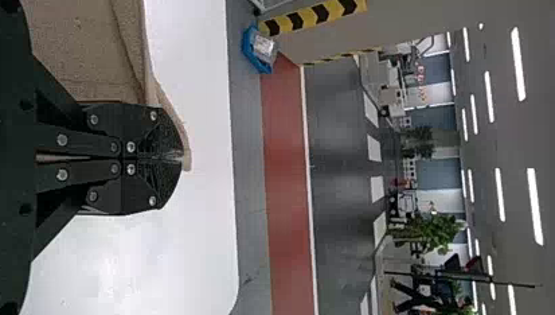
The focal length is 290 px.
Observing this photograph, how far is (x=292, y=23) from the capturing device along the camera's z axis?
2.109 m

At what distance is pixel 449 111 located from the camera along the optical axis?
1326.8 centimetres

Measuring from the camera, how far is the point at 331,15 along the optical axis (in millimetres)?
1984

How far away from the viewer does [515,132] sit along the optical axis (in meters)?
5.487

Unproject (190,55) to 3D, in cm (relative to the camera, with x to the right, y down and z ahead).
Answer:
(-10.8, -12.5, 35.9)

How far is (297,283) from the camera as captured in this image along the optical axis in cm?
256.3

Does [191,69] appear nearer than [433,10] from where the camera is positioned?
Yes

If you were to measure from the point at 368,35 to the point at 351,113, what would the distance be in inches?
113.96

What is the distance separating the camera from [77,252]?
0.228 m

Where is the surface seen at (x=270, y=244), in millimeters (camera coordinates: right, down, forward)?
(-50, 647, 2179)

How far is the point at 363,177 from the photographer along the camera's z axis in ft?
18.277

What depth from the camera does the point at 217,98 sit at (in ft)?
1.304

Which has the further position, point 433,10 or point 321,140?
point 321,140

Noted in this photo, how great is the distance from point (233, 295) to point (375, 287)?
19.992ft

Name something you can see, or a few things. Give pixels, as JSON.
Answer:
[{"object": "towel", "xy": [85, 42]}]

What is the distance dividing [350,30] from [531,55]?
413.5 cm

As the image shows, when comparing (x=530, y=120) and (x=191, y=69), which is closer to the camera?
(x=191, y=69)

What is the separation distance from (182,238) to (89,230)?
0.334 feet
